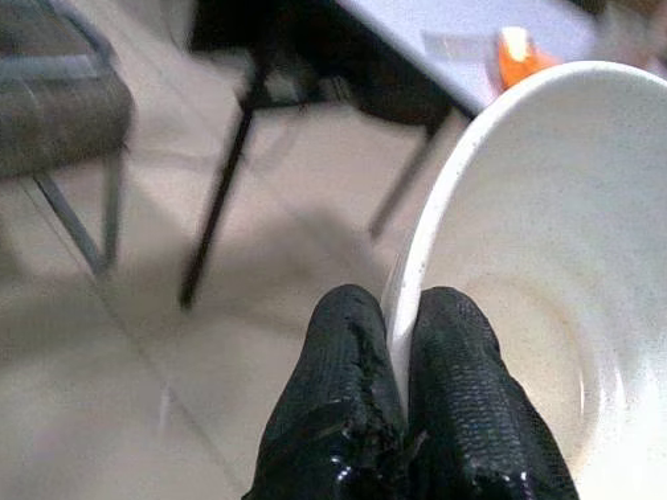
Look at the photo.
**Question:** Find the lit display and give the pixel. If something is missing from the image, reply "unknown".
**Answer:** unknown

